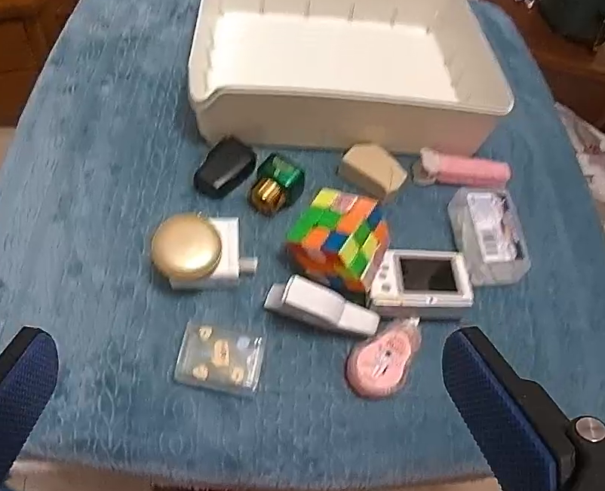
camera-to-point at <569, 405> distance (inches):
14.0
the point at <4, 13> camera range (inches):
32.5
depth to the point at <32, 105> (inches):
17.5
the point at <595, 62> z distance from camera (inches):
45.8
